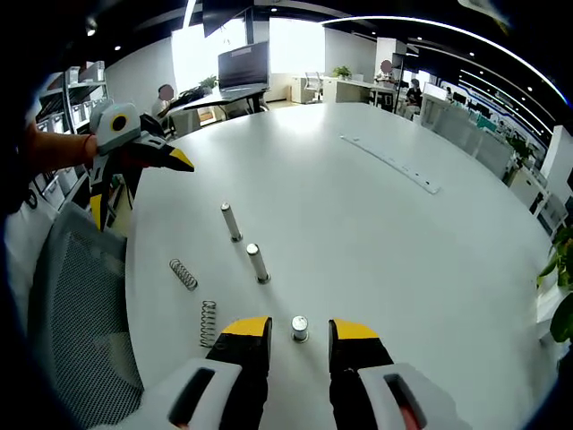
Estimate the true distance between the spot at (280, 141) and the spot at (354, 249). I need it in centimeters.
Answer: about 36 cm
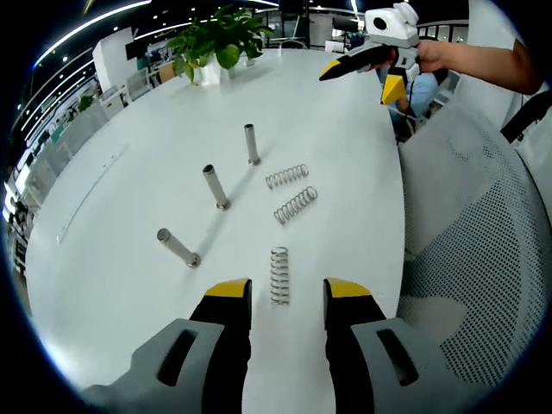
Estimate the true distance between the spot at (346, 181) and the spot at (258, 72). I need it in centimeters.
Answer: about 63 cm
